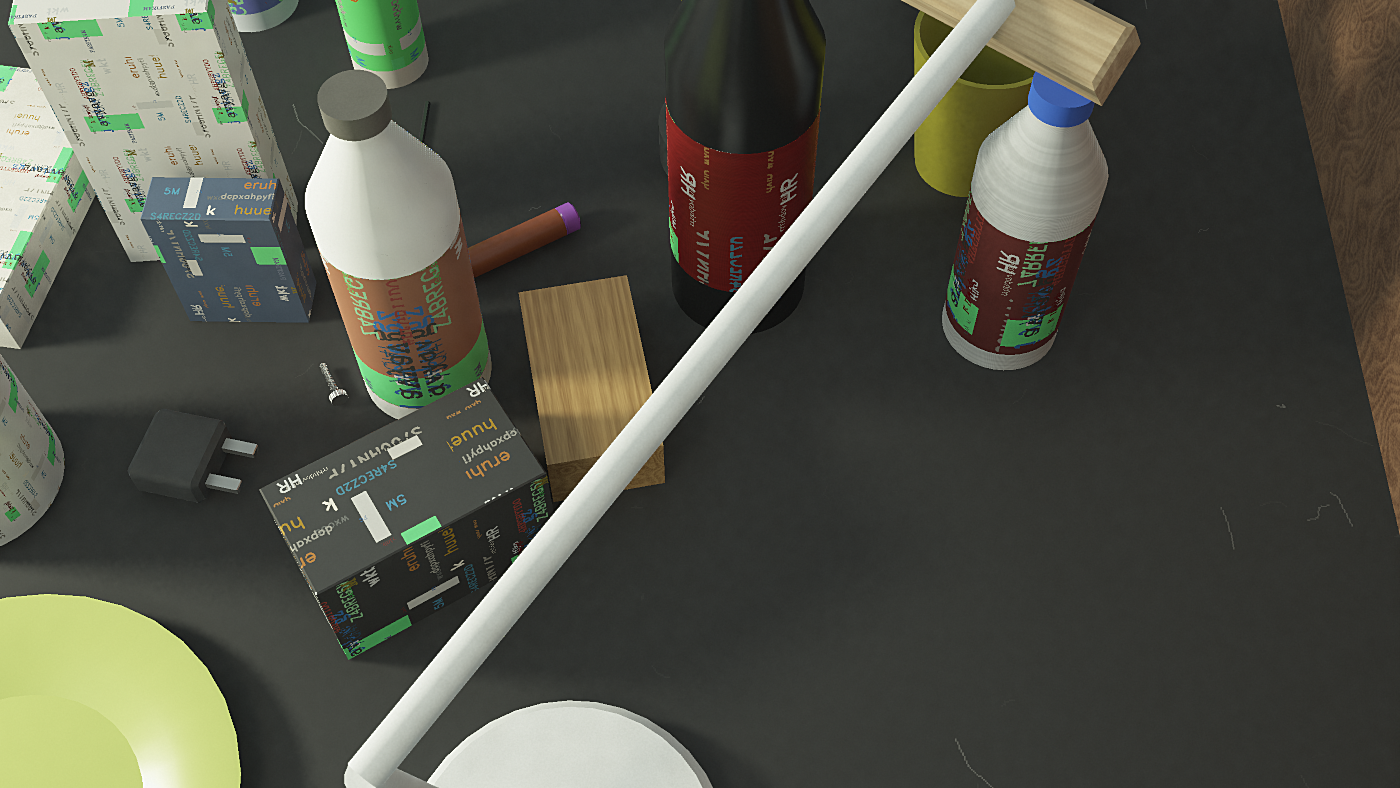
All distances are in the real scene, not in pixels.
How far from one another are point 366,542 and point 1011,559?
12.64 inches

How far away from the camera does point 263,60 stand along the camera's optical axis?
0.966 meters

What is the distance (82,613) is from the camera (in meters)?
0.743

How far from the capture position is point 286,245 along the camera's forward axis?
80.8 centimetres

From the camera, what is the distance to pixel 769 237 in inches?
30.74

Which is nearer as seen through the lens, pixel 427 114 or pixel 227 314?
pixel 227 314

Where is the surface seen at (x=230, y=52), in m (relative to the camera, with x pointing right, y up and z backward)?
(-0.237, 0.172, -0.767)

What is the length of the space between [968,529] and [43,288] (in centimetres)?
53.2

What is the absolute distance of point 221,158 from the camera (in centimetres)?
81.2

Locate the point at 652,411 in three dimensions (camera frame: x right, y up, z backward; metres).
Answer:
(-0.015, -0.005, -0.475)

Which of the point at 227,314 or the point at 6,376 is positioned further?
the point at 227,314

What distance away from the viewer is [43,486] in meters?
0.775

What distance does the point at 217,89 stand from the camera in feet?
2.527

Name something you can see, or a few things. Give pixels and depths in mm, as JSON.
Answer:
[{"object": "box", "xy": [230, 248], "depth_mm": 799}]

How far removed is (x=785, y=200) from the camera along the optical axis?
762mm

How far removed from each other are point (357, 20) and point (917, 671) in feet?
1.643

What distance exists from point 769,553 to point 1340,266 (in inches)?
14.87

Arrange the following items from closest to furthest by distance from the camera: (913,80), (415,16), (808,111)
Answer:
(913,80), (808,111), (415,16)
